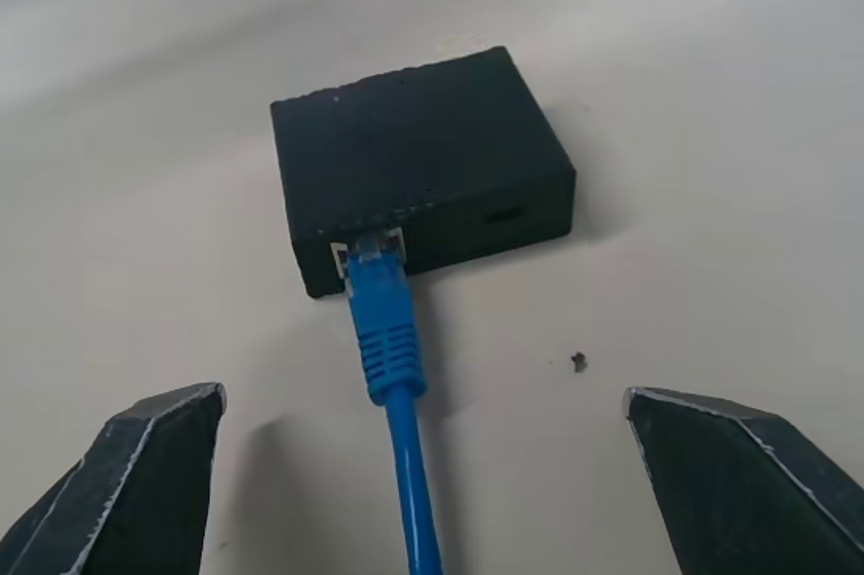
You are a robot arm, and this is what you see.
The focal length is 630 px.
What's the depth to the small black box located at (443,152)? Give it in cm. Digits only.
12.5
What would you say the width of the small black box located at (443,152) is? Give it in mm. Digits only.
55
